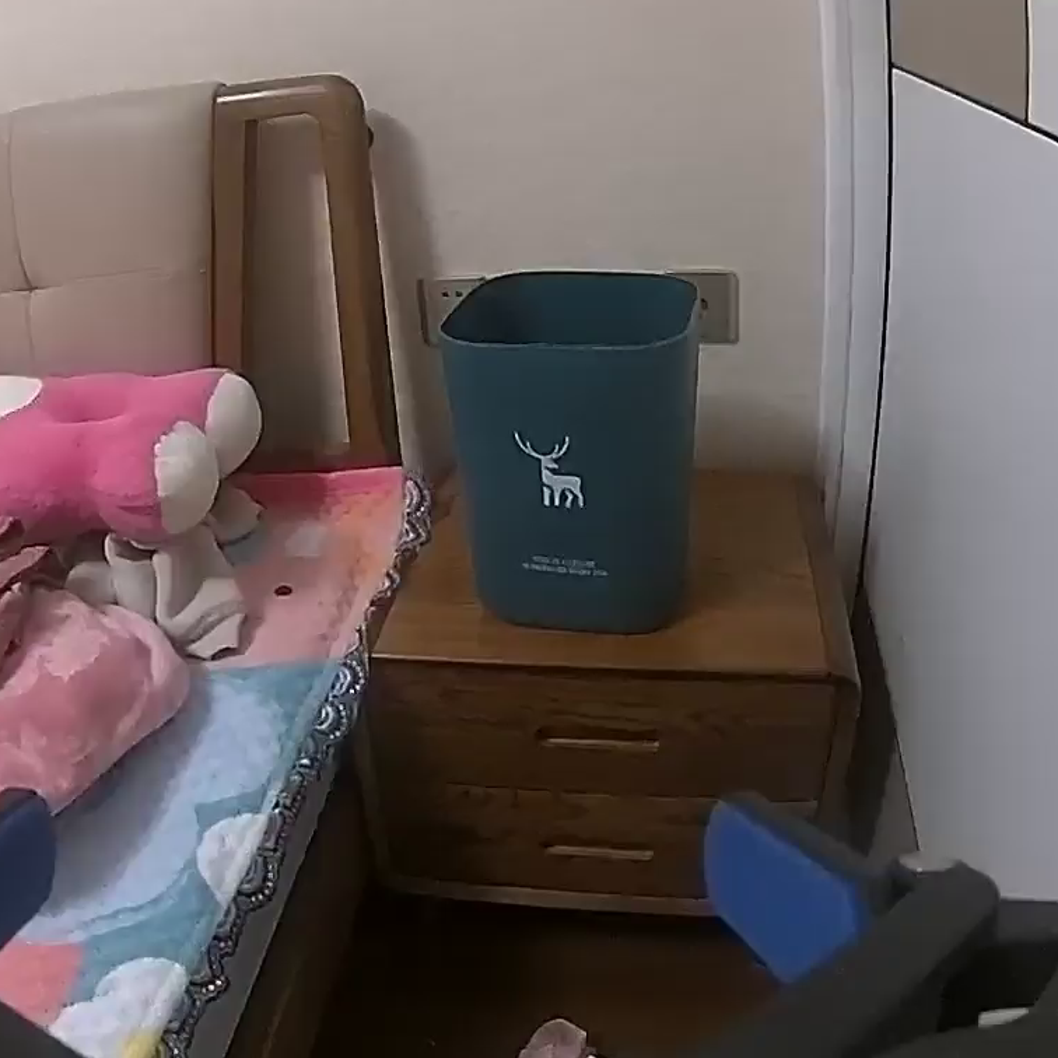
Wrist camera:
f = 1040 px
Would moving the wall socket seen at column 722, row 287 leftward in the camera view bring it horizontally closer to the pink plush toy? Yes
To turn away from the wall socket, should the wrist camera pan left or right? Left
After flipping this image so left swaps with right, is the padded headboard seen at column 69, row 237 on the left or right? Right
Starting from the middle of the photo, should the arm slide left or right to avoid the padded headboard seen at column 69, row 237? Right
